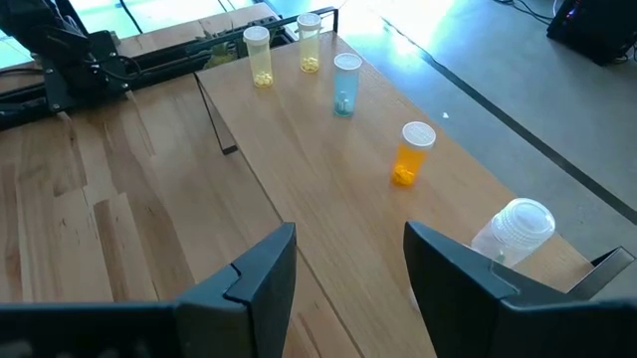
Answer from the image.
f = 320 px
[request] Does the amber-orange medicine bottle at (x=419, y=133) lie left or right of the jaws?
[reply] right
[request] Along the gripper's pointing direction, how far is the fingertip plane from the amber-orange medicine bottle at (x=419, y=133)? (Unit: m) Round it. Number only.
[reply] 0.16
